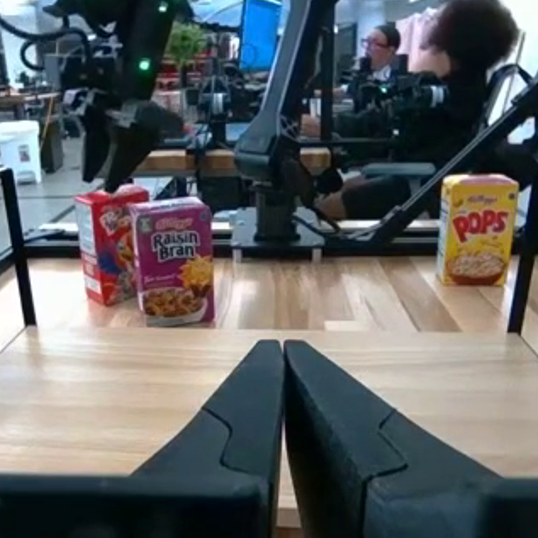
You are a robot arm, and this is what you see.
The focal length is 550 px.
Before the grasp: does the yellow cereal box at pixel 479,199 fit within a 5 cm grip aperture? No
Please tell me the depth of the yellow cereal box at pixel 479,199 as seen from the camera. 60.6 cm
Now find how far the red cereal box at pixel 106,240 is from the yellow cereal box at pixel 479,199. 41.1 cm
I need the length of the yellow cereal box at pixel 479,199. 12.5 cm
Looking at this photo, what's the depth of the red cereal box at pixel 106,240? 58.8 cm
